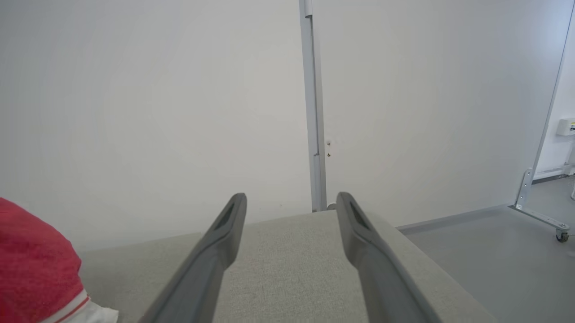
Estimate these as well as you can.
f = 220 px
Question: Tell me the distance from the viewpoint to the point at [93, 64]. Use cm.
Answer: 48.9 centimetres

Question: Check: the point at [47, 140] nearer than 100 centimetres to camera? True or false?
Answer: true

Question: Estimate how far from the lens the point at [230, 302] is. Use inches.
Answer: 12.3 inches

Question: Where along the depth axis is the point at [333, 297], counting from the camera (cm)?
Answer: 31.7 centimetres

